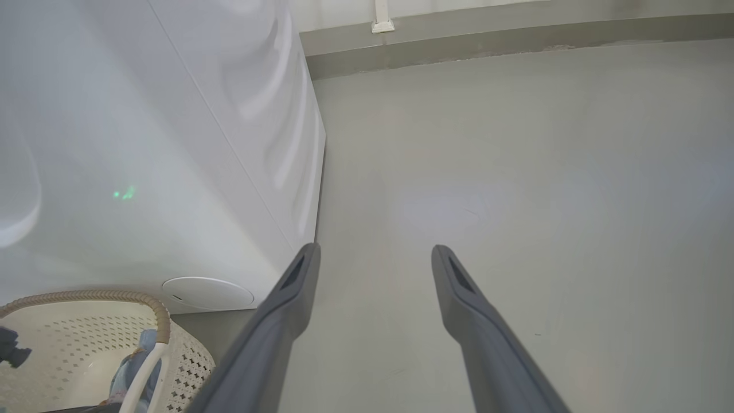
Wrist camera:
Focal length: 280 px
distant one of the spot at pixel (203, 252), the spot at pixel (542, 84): the spot at pixel (542, 84)
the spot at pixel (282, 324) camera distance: 65mm
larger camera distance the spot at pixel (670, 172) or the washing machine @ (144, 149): the spot at pixel (670, 172)
